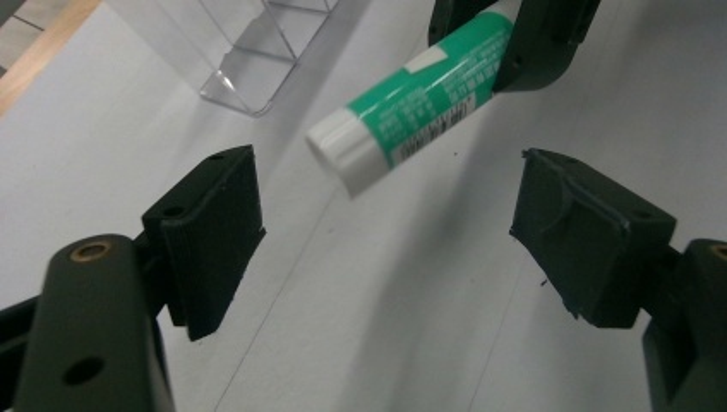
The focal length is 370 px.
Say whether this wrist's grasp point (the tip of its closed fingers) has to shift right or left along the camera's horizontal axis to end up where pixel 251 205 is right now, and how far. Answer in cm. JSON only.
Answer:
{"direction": "left", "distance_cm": 3.8}

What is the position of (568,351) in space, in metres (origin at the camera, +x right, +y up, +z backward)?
(0.074, -0.052, -0.133)

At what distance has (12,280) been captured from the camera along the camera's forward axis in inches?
8.63

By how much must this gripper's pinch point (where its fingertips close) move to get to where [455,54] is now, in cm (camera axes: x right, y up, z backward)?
(2.3, 4.1, -0.3)

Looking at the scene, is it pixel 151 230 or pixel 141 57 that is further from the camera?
pixel 141 57

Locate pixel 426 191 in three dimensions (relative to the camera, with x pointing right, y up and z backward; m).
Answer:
(0.029, 0.007, -0.173)

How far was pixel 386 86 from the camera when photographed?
109 mm

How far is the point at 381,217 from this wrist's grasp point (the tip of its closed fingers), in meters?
0.067

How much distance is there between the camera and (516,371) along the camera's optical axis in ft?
0.443

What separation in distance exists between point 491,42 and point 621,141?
8.9 cm

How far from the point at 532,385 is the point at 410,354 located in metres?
0.045

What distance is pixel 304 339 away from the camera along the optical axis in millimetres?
161

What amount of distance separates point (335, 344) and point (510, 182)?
0.103 meters

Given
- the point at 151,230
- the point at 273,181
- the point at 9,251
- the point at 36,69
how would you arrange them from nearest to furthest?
the point at 151,230, the point at 273,181, the point at 9,251, the point at 36,69

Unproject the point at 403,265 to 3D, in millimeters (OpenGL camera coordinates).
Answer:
(17, -26, -162)

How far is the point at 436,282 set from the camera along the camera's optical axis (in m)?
0.155

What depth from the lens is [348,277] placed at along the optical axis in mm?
166

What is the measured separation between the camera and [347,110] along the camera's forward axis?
10.8 cm

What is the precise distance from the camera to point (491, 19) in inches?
4.46

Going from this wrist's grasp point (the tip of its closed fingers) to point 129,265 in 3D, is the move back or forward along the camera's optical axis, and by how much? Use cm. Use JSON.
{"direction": "back", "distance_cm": 3.8}

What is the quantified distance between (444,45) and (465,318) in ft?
0.329

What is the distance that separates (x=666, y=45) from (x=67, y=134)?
36.4cm

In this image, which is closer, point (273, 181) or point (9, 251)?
point (273, 181)

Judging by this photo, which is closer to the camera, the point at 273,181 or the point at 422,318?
the point at 422,318

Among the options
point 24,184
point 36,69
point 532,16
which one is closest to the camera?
point 532,16

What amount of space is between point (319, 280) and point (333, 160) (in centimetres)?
8.2

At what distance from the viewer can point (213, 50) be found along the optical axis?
179mm
